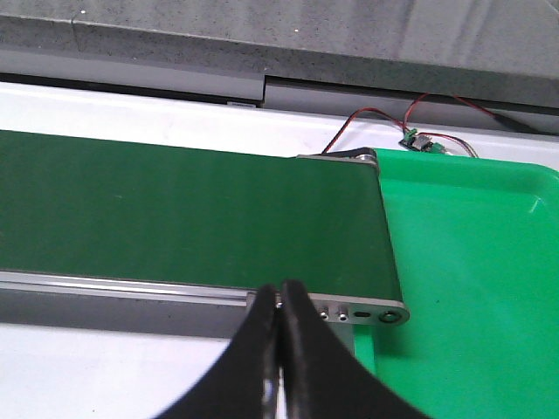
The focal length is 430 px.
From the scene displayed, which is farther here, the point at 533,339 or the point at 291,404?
the point at 533,339

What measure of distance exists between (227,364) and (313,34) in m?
0.519

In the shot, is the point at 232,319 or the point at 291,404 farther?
the point at 232,319

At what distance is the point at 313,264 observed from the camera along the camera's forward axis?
315 mm

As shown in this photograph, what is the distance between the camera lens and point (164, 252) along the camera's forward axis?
0.310 metres

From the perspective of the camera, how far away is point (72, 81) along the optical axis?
0.568 metres

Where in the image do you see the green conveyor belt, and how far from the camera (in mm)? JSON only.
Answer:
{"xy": [175, 210], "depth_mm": 340}

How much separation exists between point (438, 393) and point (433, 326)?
5.5cm

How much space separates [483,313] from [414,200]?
5.56 inches

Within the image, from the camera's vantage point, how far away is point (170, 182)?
0.360 metres

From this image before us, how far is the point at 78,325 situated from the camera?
33.5 centimetres

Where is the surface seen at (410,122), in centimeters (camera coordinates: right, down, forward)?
(17.9, -10.3, 58.0)

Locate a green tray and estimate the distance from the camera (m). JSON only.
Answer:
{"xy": [472, 288], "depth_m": 0.392}

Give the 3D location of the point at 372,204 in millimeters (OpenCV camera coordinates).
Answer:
(81, 4, 363)

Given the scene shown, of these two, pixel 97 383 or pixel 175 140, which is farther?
pixel 175 140

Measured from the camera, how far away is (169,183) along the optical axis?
360mm

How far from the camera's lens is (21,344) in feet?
1.057

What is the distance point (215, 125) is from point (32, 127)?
208 millimetres

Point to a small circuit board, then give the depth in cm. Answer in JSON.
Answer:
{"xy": [421, 142], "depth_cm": 53.2}

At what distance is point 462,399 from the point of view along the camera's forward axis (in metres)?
0.320
